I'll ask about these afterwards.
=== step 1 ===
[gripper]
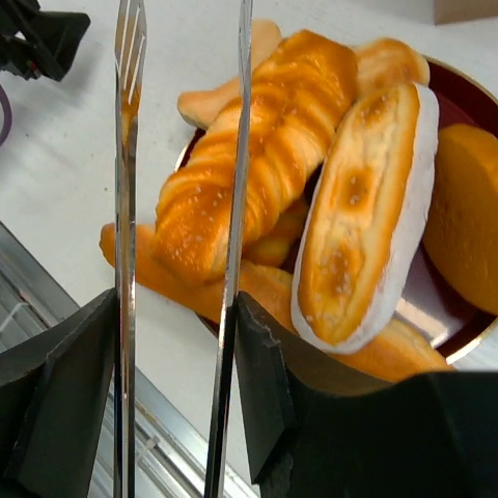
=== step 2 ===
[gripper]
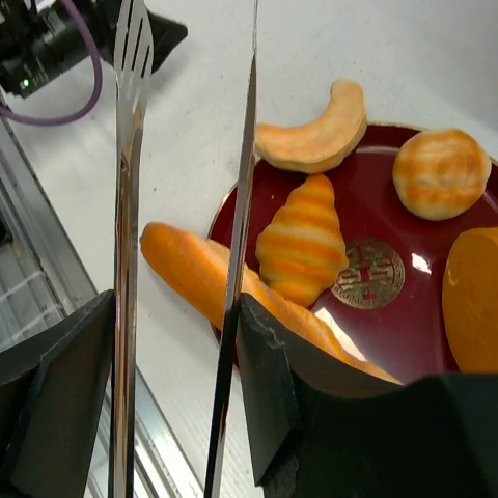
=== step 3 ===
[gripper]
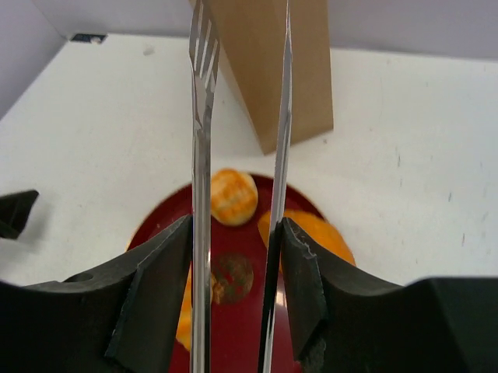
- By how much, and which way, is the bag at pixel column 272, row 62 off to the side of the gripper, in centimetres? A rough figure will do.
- Right: 3cm
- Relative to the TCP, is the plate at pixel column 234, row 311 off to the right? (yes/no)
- No
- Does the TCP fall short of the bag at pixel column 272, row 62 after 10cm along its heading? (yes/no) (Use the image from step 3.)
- Yes
